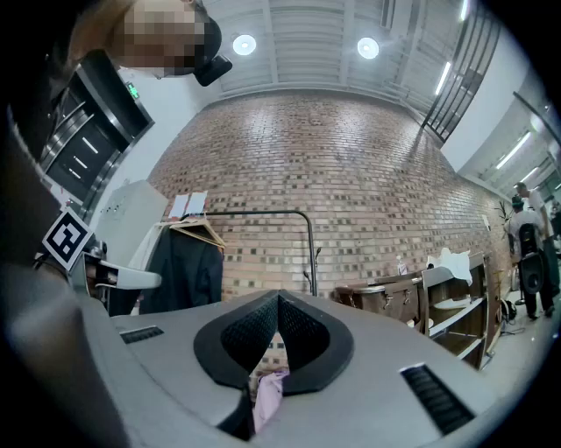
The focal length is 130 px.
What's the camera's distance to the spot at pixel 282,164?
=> 1.4 metres
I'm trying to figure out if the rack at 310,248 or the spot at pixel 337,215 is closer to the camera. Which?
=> The rack at 310,248
